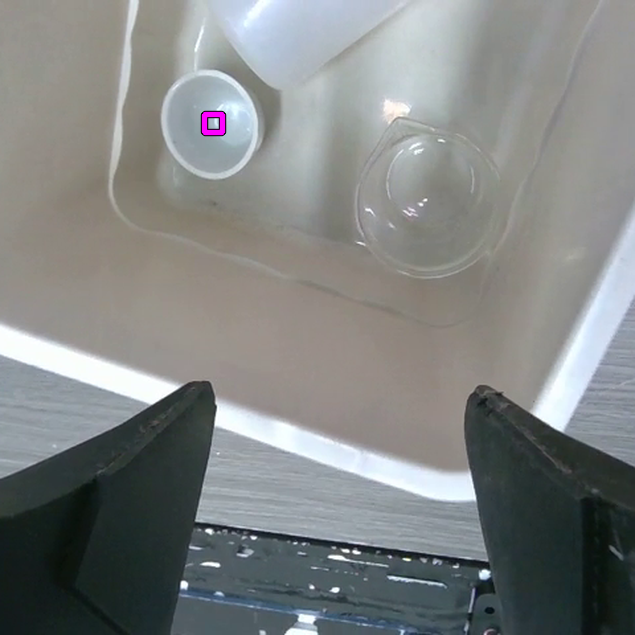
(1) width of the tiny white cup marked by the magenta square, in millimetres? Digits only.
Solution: 44
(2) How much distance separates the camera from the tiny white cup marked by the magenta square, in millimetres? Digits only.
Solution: 266
